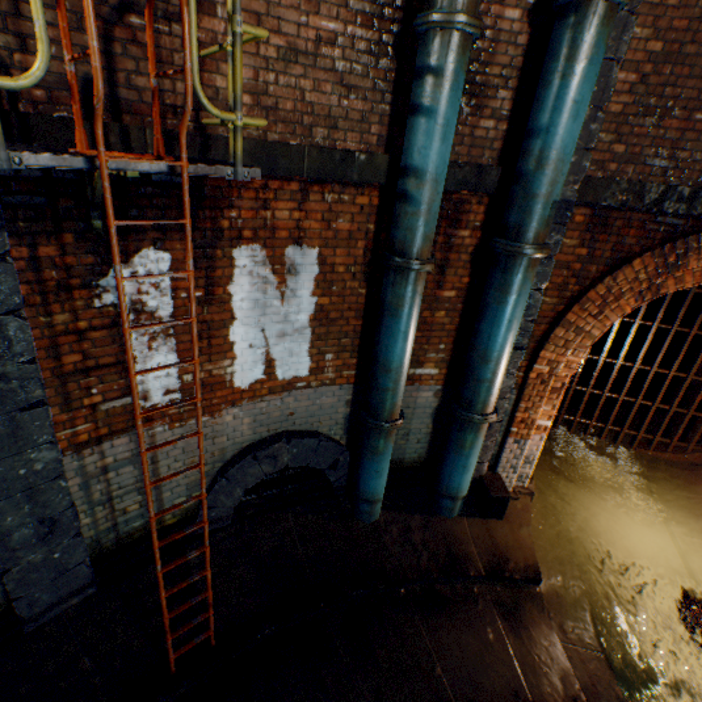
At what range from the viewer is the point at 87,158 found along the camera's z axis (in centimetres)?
221

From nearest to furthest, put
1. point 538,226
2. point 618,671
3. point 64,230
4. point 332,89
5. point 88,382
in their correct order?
1. point 64,230
2. point 88,382
3. point 332,89
4. point 538,226
5. point 618,671

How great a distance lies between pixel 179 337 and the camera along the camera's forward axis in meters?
4.13

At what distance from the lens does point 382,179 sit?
4.43 meters

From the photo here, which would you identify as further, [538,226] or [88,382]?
[538,226]

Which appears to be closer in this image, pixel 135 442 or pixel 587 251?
pixel 135 442

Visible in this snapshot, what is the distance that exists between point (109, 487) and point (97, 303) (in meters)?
1.99

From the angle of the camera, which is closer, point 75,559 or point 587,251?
point 75,559

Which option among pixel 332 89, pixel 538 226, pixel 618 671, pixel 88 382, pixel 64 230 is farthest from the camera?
pixel 618 671

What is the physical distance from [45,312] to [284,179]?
7.87 feet

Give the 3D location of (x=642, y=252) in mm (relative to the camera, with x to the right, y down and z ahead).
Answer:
(3451, -1158, 5209)

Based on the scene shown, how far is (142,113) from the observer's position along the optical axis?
3273 mm

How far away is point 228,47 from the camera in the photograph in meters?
2.94

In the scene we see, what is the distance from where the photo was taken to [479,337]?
5.17m

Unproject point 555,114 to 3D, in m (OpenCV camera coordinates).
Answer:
(1.92, -2.21, 4.14)

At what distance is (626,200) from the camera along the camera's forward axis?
4971 millimetres

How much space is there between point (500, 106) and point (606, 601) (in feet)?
21.0

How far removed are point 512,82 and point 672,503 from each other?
296 inches

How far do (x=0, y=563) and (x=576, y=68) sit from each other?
6.72 m

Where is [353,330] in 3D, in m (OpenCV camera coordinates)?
(0.02, -0.25, 5.19)

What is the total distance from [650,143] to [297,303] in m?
4.23

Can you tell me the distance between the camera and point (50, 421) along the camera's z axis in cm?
342

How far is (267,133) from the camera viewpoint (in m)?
3.87
